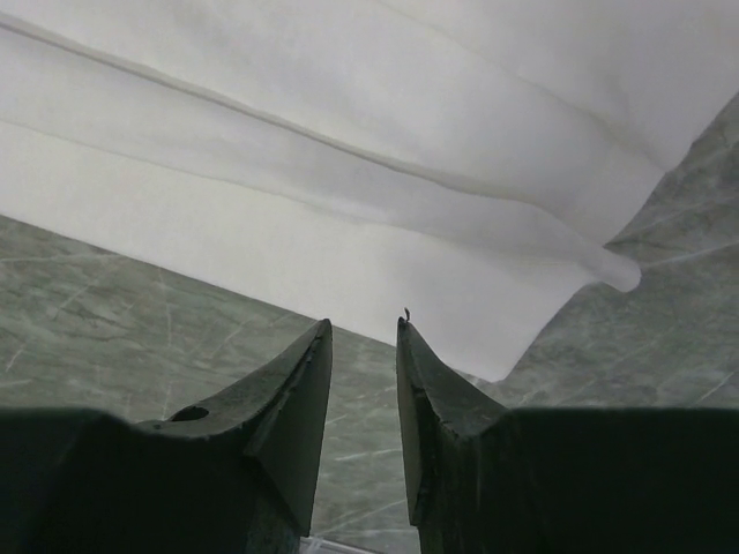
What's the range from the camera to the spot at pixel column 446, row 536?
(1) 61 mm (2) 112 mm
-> 1
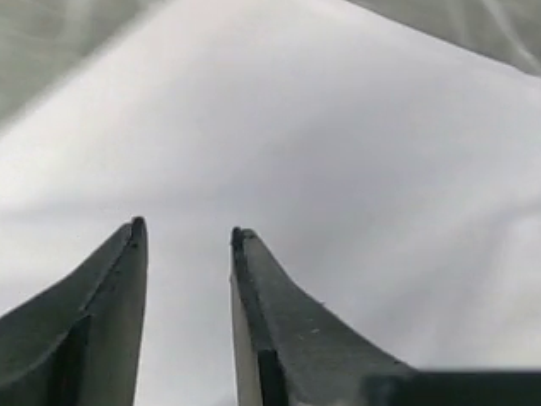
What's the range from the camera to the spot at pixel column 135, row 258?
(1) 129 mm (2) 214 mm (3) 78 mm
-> 1
